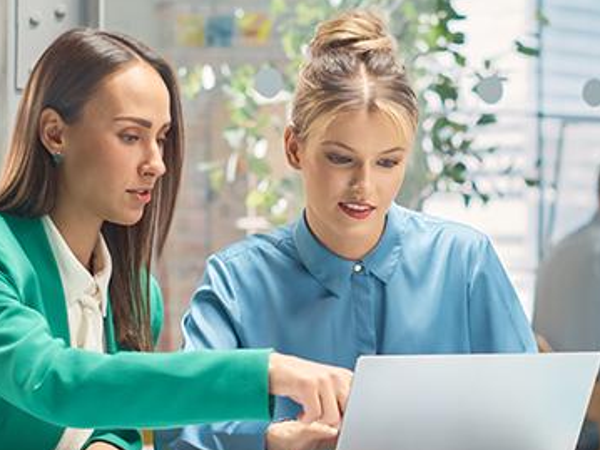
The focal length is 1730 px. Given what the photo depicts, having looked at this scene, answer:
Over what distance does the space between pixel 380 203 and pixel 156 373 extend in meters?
0.61

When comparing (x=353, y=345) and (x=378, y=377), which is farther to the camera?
(x=353, y=345)

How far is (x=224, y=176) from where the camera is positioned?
4.33 metres

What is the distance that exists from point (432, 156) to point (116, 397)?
8.51 ft

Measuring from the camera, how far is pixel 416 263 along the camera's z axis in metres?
2.43

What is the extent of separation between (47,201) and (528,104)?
8.06ft

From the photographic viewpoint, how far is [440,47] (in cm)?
443

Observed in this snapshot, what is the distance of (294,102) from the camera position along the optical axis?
8.22ft

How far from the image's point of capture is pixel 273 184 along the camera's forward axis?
4.34 metres

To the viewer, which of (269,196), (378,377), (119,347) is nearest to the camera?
(378,377)

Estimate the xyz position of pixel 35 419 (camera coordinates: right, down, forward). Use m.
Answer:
(-0.32, 0.24, 2.12)

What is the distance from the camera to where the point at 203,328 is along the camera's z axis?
2.31 metres

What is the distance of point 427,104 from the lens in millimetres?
4405

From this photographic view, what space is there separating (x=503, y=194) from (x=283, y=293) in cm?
219

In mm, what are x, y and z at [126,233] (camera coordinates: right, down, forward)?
(-233, 11, 2334)

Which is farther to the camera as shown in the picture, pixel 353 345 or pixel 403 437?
pixel 353 345

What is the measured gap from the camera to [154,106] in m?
2.26

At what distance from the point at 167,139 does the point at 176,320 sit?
6.26ft

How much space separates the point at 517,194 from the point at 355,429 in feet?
9.19

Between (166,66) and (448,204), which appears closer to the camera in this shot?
(166,66)

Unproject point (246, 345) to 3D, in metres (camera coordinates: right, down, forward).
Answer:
(-0.07, 0.16, 2.32)

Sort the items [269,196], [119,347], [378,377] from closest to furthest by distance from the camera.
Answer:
[378,377] < [119,347] < [269,196]

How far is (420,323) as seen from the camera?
2389 millimetres
